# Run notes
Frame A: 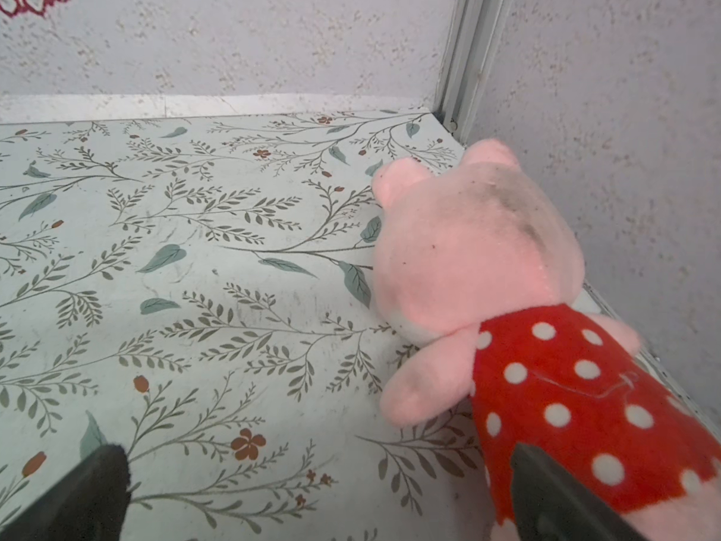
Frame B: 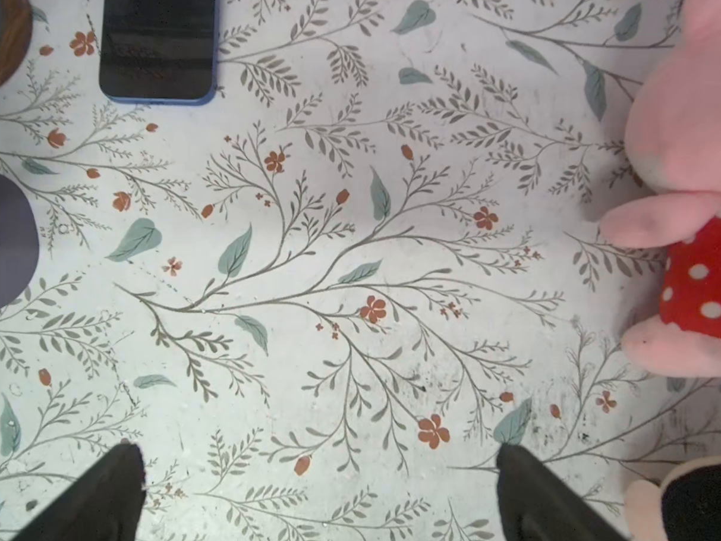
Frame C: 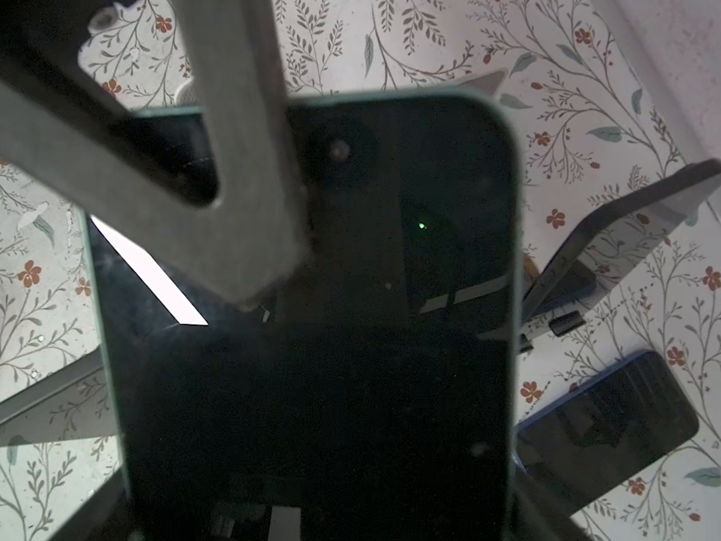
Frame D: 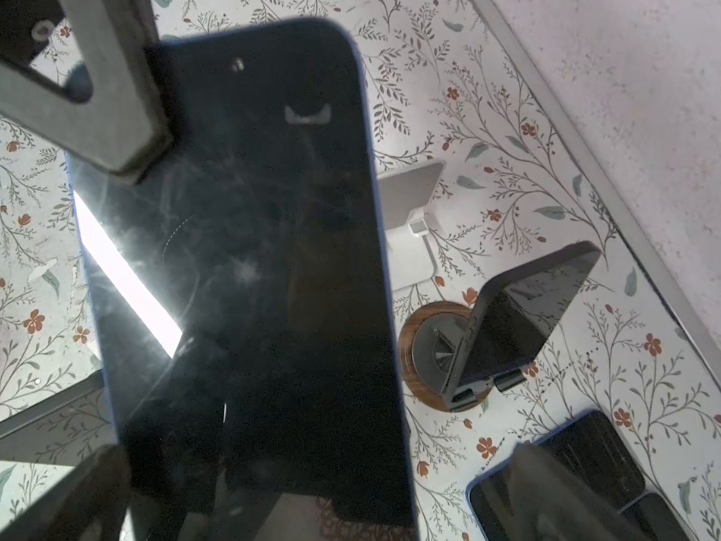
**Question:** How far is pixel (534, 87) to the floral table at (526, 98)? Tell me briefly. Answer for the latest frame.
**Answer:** About 3 centimetres apart.

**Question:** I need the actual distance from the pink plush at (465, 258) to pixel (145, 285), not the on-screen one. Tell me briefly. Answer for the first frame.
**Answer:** The distance is about 19 centimetres.

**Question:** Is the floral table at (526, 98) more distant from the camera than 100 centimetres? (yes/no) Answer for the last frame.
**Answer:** No.

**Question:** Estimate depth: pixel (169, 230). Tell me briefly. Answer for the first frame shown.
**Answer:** Estimated at 27 centimetres.

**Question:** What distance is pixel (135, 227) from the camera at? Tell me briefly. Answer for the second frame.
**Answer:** Pixel (135, 227) sits about 23 centimetres away.

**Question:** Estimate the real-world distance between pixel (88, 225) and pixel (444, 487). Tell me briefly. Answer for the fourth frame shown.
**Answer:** Best guess: 36 centimetres.

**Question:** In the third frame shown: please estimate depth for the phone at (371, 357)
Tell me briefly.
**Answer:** Its depth is about 7 centimetres.

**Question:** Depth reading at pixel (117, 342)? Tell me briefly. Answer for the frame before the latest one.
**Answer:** Roughly 7 centimetres.

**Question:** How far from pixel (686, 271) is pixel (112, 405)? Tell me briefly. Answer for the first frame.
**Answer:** Around 36 centimetres, point to point.

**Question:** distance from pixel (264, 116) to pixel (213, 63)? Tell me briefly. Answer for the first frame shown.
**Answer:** Roughly 8 centimetres in a straight line.

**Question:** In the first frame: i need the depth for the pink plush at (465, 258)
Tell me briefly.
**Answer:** The depth is 18 centimetres.

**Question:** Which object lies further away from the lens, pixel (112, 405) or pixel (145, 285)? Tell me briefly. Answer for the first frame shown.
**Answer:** Pixel (145, 285), by depth.

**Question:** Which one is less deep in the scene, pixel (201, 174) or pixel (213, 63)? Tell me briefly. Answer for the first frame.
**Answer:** Pixel (201, 174), it seems.

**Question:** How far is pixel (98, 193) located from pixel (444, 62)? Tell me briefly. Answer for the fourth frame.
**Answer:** approx 47 centimetres

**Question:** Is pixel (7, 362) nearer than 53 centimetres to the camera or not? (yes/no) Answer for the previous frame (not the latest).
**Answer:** Yes.

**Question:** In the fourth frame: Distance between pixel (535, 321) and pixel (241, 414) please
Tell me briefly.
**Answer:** It's about 22 centimetres.

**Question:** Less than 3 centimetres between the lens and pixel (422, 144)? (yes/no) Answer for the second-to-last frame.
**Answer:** No.

